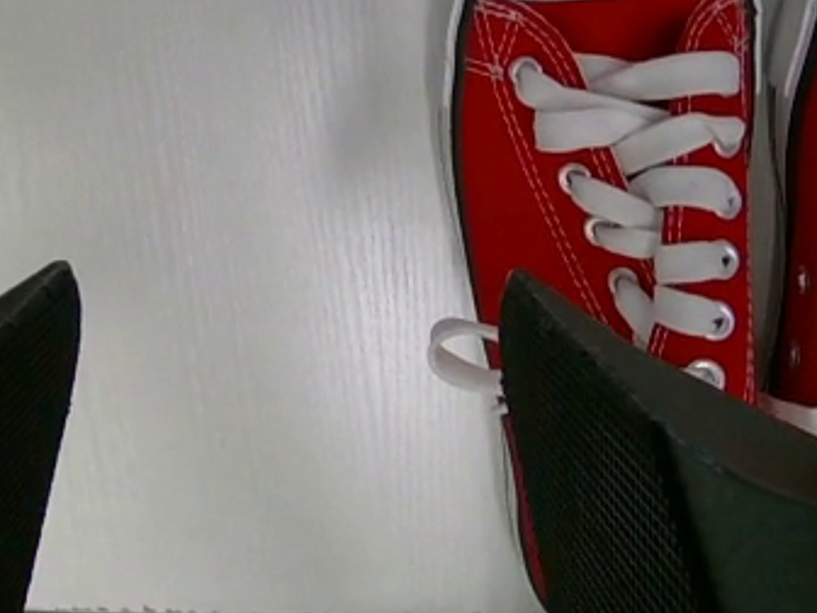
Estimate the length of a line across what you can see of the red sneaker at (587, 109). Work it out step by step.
True size ≈ 8.2 cm
Opposite edges: (445, 107), (752, 112)
Size in pixels = √((752 - 445)² + (112 - 107)²) = 307 px
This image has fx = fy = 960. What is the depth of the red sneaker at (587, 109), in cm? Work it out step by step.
Depth = focal length · true size / size in pixels = 960 · 8.2 / 307 = 25.6 cm
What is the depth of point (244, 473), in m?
0.337
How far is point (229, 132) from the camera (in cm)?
32.0
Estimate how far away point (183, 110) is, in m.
0.322
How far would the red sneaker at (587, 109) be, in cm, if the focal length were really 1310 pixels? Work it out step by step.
Depth = focal length · true size / size in pixels = 1310 · 8.2 / 307 = 35.0 cm
